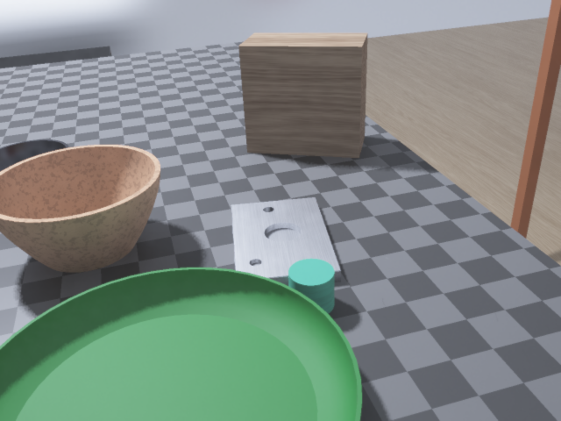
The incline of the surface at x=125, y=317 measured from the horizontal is 26°.
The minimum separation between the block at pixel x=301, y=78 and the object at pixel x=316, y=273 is 23.5 centimetres.
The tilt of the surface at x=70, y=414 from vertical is 90°.
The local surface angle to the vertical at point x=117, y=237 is 26°.
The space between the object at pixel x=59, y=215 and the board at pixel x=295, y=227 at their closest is 6.6 centimetres.
